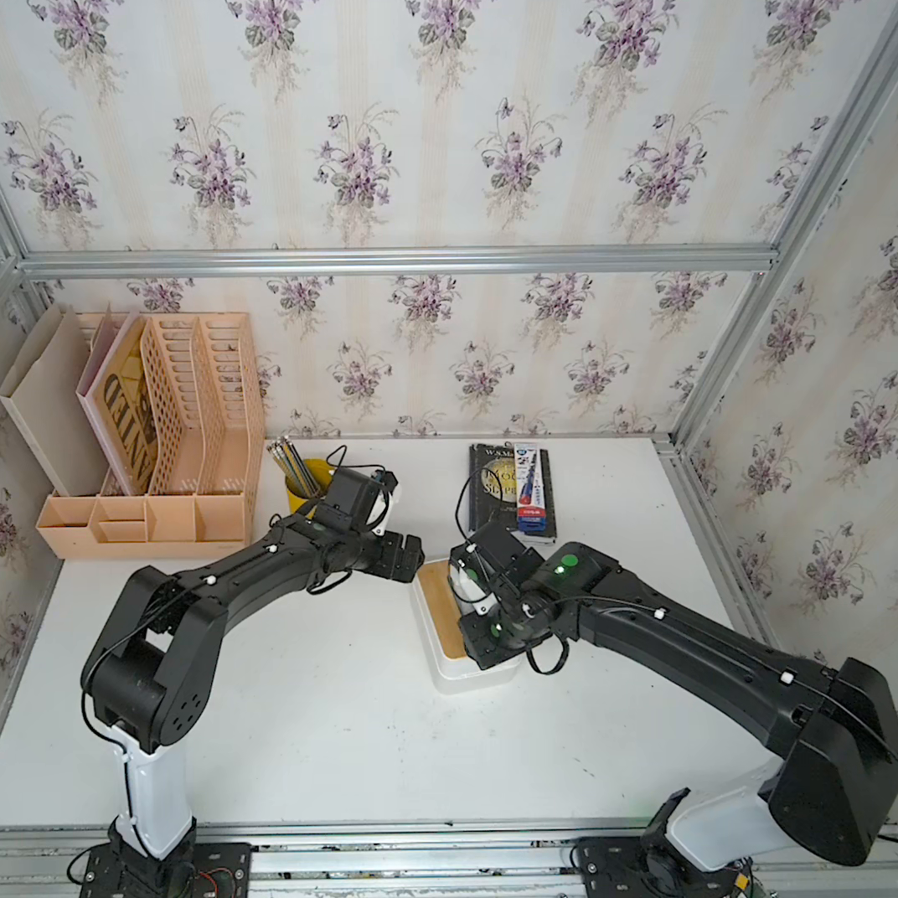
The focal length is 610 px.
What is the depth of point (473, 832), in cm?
80.3
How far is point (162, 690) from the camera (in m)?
0.495
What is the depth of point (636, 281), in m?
1.034
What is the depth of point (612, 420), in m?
1.259
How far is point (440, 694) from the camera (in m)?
0.894
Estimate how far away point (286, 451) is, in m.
0.973
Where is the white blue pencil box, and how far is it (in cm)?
(530, 465), 114.4 cm
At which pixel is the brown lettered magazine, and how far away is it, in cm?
(122, 385), 95.4 cm
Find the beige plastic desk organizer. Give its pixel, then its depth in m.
(180, 395), 1.170 m
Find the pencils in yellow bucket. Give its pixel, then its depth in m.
(291, 464), 0.988 m
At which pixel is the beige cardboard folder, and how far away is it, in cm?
(39, 386), 87.3 cm
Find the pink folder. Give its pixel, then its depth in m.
(111, 329), 1.037 m
